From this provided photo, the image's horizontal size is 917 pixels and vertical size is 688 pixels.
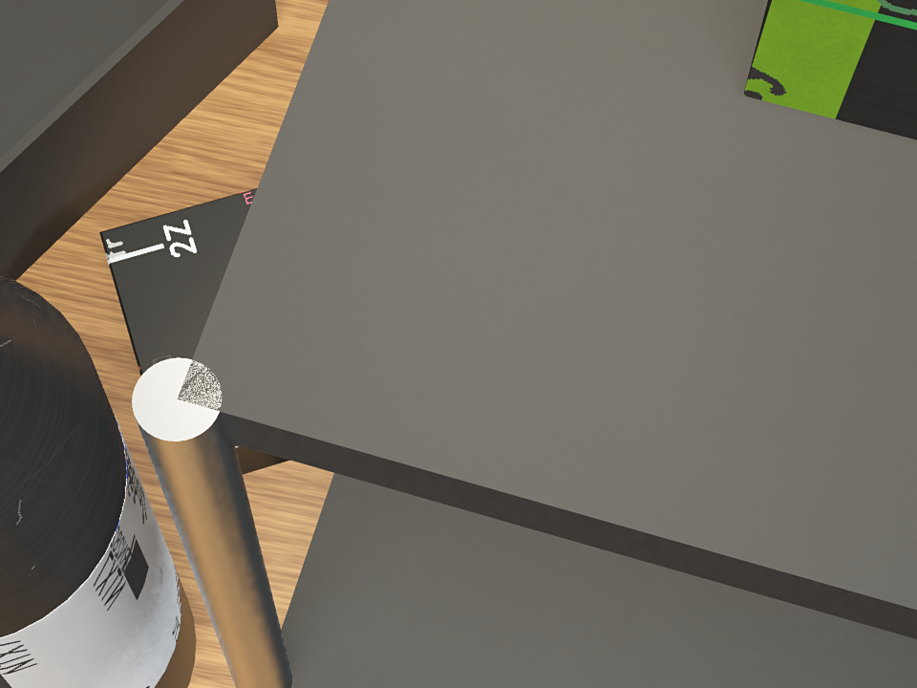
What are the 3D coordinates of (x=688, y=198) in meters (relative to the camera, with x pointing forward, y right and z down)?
(0.265, 0.032, -0.020)

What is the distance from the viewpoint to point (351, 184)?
0.265 m

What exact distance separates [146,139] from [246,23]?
0.169 ft

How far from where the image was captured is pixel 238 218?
0.598 meters

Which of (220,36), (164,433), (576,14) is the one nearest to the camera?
(164,433)

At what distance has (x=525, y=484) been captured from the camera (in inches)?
9.76

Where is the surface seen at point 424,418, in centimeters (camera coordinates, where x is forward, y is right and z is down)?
(25.1, -0.4, 1.0)

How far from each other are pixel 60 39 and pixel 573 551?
0.326 meters

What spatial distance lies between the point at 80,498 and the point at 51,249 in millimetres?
243

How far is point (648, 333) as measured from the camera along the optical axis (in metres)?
0.257

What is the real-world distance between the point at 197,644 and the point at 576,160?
339 millimetres

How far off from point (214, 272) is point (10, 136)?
0.098m

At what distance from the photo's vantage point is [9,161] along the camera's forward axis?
567 millimetres

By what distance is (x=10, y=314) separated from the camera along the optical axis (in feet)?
1.252

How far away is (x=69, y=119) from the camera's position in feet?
1.902

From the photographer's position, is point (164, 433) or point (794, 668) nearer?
point (164, 433)

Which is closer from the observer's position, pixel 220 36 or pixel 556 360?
pixel 556 360

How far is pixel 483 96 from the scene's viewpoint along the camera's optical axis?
271 mm

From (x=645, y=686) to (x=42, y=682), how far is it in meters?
0.152

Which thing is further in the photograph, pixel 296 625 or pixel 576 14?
pixel 296 625

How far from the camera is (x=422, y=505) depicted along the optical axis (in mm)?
412

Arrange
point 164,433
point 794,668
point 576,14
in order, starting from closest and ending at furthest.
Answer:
1. point 164,433
2. point 576,14
3. point 794,668

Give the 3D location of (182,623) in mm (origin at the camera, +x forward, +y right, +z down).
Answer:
(540, -78, 79)
